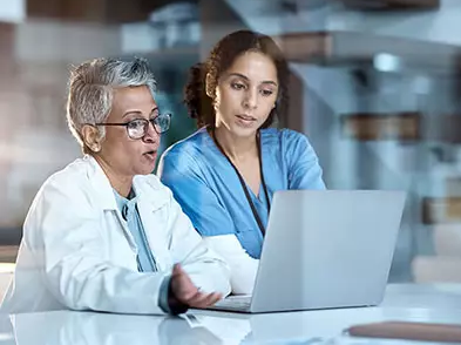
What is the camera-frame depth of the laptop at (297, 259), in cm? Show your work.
Edges: (212, 308), (405, 194)
Physical size parallel to the image plane ≈ 42.7 cm
Size in pixels = √((405 − 212)² + (308 − 194)²) = 224 px
Focal length ≈ 1740 px
Depth = focal length × physical size / size in pixels = 1740 × 42.7 / 224 = 331.7 cm
